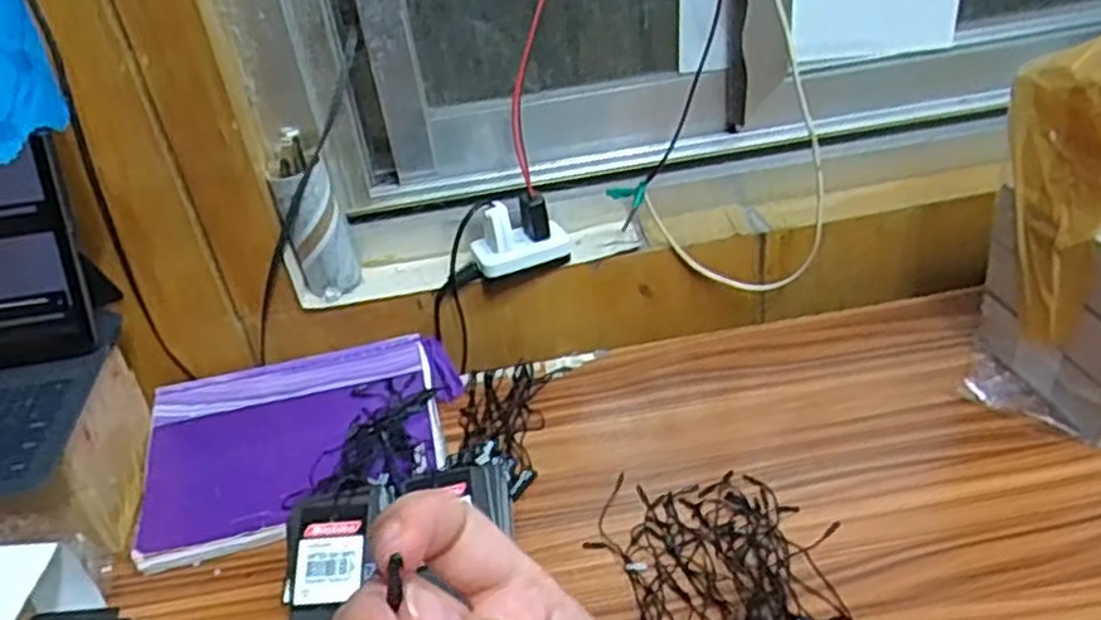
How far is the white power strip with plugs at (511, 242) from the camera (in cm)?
64.0
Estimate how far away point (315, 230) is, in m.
0.614
